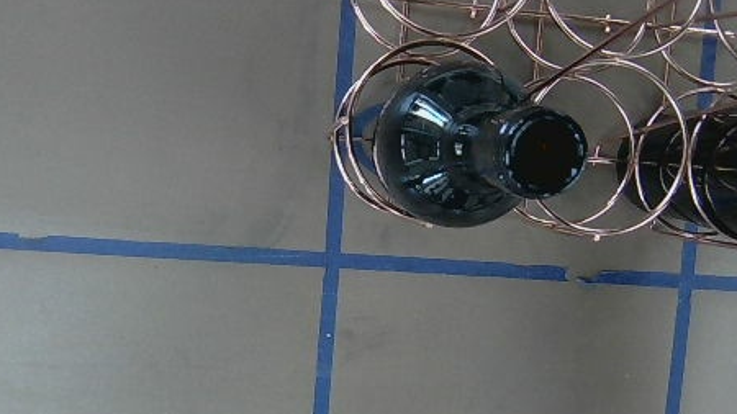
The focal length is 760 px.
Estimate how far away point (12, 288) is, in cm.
45.9
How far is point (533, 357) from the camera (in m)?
0.499
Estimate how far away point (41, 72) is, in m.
0.450
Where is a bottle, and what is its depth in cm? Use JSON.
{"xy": [467, 148], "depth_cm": 28.3}
